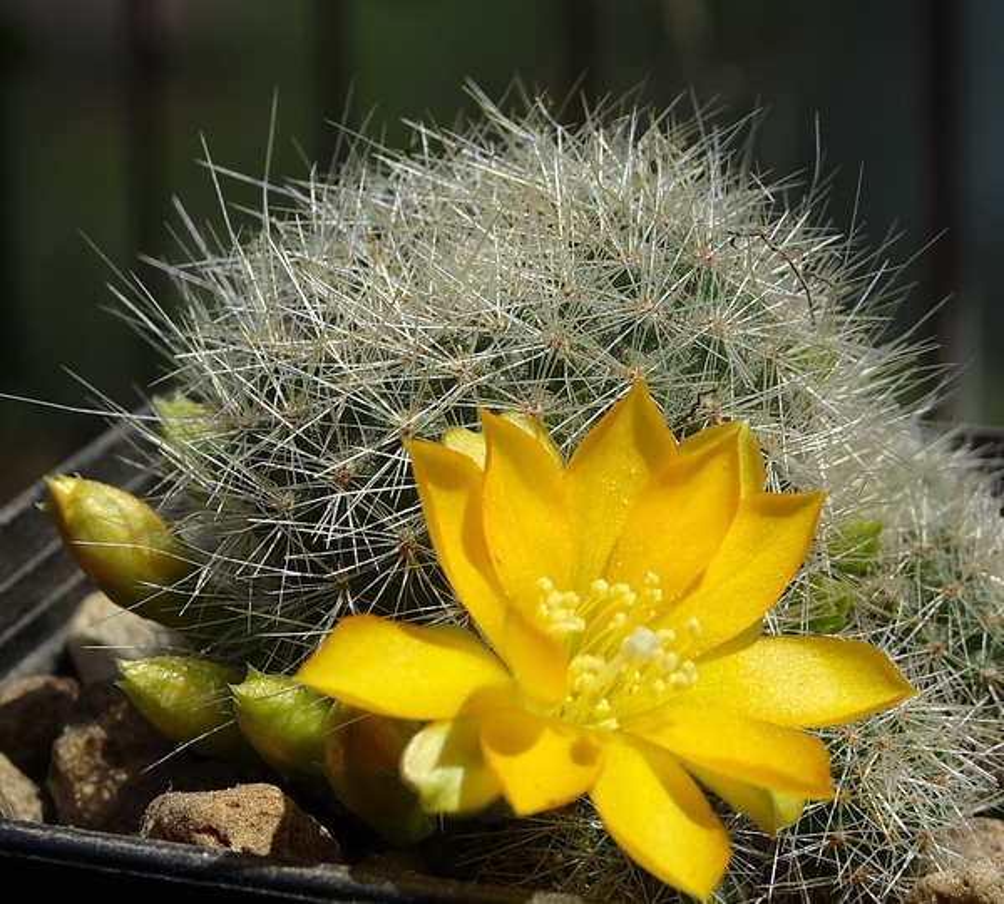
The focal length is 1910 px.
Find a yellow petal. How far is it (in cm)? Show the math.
Position in the image: (800, 682)
Opposite edges: (685, 692), (906, 682)
Size in the image = √((906 − 685)² + (692 − 682)²) = 221 px
True size ≈ 1.2 cm
Depth = focal length × true size ÷ size in the image = 1910 × 1.2 ÷ 221 = 10.4 cm
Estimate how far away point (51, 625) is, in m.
0.161
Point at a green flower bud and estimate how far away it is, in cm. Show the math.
Position in the image: (122, 548)
Opposite edges: (54, 477), (193, 621)
Size in the image = √((193 − 54)² + (621 − 477)²) = 200 px
True size ≈ 1.4 cm
Depth = focal length × true size ÷ size in the image = 1910 × 1.4 ÷ 200 = 13.4 cm
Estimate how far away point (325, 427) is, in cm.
12.5
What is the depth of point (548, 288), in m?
0.126
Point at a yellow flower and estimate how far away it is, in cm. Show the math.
Position in the image: (614, 638)
Opposite edges: (348, 618), (891, 703)
Size in the image = √((891 − 348)² + (703 − 618)²) = 550 px
True size ≈ 3.1 cm
Depth = focal length × true size ÷ size in the image = 1910 × 3.1 ÷ 550 = 10.8 cm
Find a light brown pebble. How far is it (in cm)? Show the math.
Position in the image: (241, 824)
Opposite edges: (148, 809), (337, 842)
Size in the image = √((337 − 148)² + (842 − 809)²) = 192 px
True size ≈ 1.2 cm
Depth = focal length × true size ÷ size in the image = 1910 × 1.2 ÷ 192 = 11.9 cm
